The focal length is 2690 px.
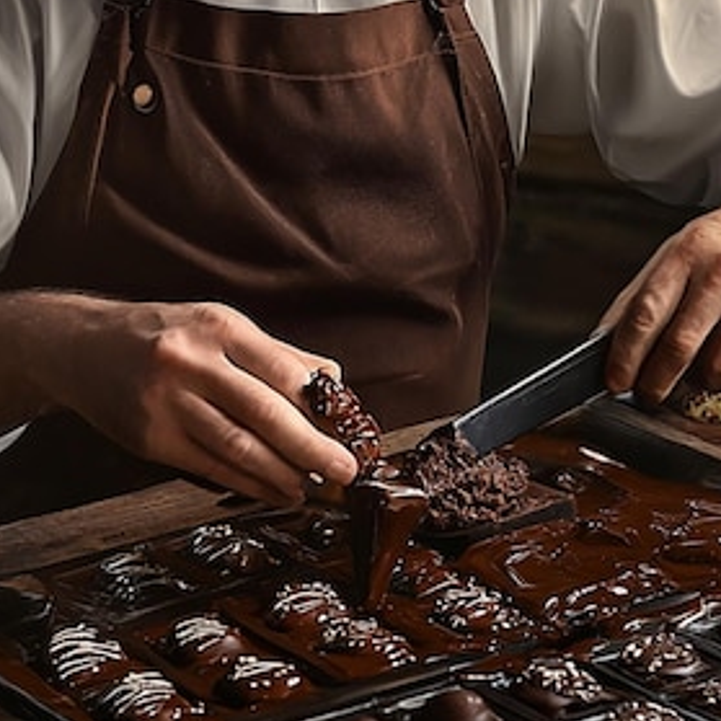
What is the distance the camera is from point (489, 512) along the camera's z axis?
2.58 m

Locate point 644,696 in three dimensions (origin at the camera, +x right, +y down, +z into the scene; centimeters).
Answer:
(24, 28, 226)

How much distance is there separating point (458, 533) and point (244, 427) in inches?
12.0

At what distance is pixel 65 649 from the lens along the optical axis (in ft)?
7.52

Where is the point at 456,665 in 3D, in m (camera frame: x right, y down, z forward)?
(0.08, 0.26, 2.30)

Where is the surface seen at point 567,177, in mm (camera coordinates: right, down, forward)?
(346, -307, 4496)

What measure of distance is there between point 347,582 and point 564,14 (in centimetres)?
113

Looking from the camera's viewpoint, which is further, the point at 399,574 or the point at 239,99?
the point at 239,99

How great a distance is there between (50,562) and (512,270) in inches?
87.9

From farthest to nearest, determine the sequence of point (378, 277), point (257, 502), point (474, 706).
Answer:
point (378, 277) → point (257, 502) → point (474, 706)

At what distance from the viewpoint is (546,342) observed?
471 centimetres

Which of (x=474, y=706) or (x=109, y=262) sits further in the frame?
(x=109, y=262)

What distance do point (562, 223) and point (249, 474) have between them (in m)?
2.24

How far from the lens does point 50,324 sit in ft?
8.16

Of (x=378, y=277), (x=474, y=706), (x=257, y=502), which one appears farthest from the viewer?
(x=378, y=277)

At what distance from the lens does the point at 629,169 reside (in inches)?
137

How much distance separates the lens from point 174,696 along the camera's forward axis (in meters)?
2.23

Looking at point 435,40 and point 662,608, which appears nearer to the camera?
point 662,608

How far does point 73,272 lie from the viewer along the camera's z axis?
10.1 ft

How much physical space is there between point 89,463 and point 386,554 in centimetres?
91

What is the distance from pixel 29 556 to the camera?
2523 mm

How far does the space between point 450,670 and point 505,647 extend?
0.08 m

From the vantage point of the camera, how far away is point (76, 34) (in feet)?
9.89
